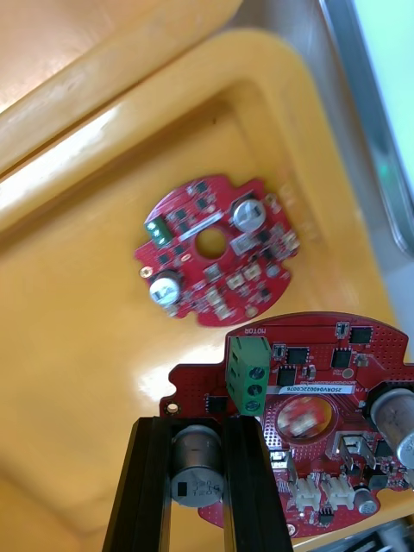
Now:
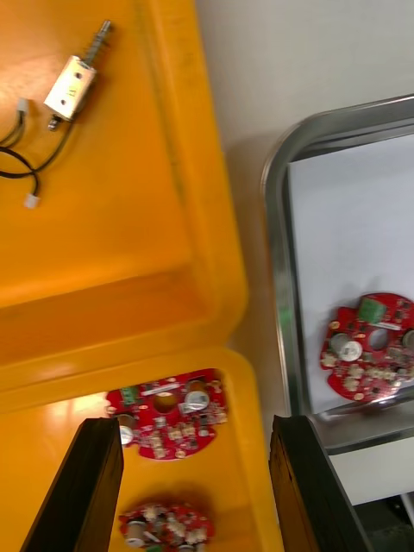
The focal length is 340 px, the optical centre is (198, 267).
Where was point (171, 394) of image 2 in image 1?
[216, 231]
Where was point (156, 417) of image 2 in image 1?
[206, 267]
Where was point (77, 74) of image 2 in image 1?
out of view
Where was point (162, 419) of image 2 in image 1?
[215, 268]
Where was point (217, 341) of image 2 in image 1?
[232, 17]
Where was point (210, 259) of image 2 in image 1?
out of view
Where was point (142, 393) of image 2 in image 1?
[179, 239]
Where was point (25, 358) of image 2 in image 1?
out of view
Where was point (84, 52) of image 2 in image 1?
out of view
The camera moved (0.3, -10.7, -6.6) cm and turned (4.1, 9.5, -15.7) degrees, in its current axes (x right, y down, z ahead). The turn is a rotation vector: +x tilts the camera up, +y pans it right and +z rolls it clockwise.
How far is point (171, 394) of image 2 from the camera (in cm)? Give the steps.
Same point in image 1: (216, 231)
Lens distortion: small
Corrected for the turn = (216, 231) rotated by (-4.1, -9.5, 15.7) degrees = (166, 254)
Disparity in y = 254 - 394 = -140 px
Pixels from centre = 254 - 267 = -13 px
Depth = (focal length * move down - pixels from centre * move ahead) / disparity = (340 * (-10.7) - (-13) * (-6.6)) / (-140) = (-3638 - 85.8) / (-140) = -3723.8 / (-140) = 26.6 cm
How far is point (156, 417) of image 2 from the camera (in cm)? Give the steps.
Same point in image 1: (206, 267)
Lens distortion: small
Corrected for the turn = (206, 267) rotated by (-4.1, -9.5, 15.7) degrees = (146, 286)
Disparity in y = 286 - 417 = -131 px
Pixels from centre = 286 - 267 = 19 px
Depth = (focal length * move down - pixels from centre * move ahead) / disparity = (340 * (-10.7) - 19 * (-6.6)) / (-131) = (-3638 - (-125.4)) / (-131) = -3512.6 / (-131) = 26.8 cm
